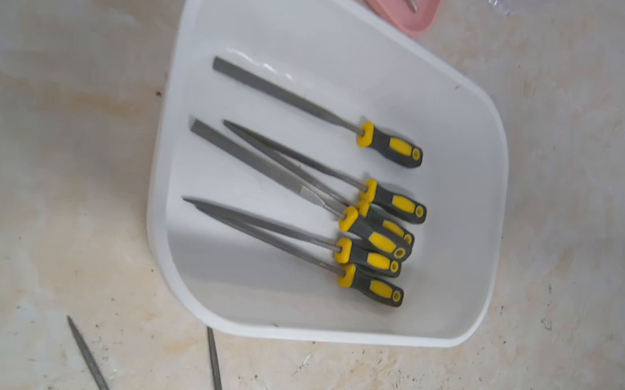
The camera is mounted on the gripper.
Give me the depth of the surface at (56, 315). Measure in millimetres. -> 168 mm.
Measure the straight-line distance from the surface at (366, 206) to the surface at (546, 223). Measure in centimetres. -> 29.9 cm.
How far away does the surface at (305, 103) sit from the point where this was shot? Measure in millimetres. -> 262 mm.
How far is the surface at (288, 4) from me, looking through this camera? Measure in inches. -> 8.0 in.
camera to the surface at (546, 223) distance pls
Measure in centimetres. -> 47.5 cm.
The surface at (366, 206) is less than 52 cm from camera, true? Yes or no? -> Yes.
